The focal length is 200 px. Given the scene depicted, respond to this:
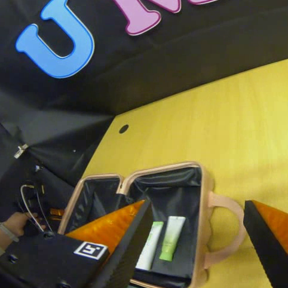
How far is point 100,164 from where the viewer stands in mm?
767

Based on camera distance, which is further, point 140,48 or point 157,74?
point 157,74

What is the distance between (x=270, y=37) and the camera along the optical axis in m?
0.384

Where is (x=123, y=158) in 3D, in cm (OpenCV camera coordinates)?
(-7.6, 6.1, 69.0)

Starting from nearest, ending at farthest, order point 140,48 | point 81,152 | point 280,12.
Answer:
point 280,12
point 140,48
point 81,152

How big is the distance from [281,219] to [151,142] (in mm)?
562

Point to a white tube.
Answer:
[150,247]

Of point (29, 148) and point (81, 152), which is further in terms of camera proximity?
point (81, 152)

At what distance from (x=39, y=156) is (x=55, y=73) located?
18.11 inches

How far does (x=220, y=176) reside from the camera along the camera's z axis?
1.319 ft

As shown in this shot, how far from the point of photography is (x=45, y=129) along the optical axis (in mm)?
837

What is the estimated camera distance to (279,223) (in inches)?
3.53

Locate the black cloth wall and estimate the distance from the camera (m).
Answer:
[167, 68], 0.584 m

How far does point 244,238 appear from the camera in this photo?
0.268m

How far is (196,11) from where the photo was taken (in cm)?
37.4

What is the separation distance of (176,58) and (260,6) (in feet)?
1.046

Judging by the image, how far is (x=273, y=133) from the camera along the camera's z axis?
0.367 meters

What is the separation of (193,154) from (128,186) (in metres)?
0.195

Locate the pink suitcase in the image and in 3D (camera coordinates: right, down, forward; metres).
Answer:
(204, 181), at (0.118, 0.089, 0.364)

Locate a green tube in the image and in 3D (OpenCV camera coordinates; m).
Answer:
(172, 238), at (0.045, 0.229, 0.357)

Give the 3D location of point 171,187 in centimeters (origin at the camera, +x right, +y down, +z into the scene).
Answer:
(6.4, 12.4, 46.0)
